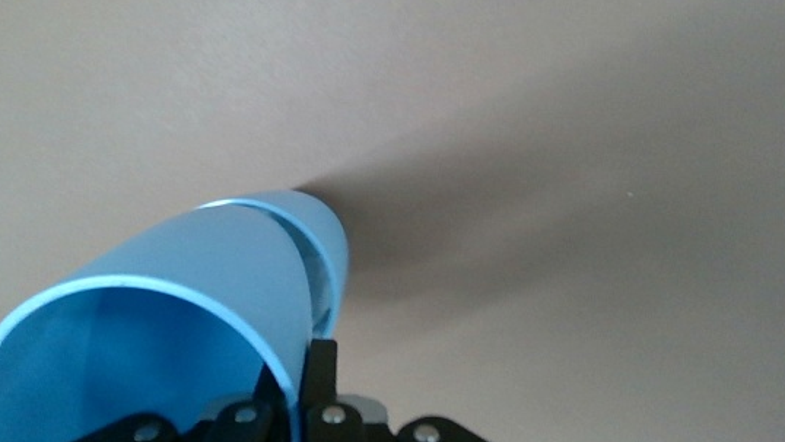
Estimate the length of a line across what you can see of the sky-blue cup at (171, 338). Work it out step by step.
Physical size ~ 7.0 cm
Opposite edges: (3, 320), (303, 353)
Size in pixels = sqrt((303 - 3)**2 + (353 - 320)**2) = 302 px
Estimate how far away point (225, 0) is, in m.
0.313
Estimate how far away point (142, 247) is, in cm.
14.6
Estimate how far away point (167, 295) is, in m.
0.214
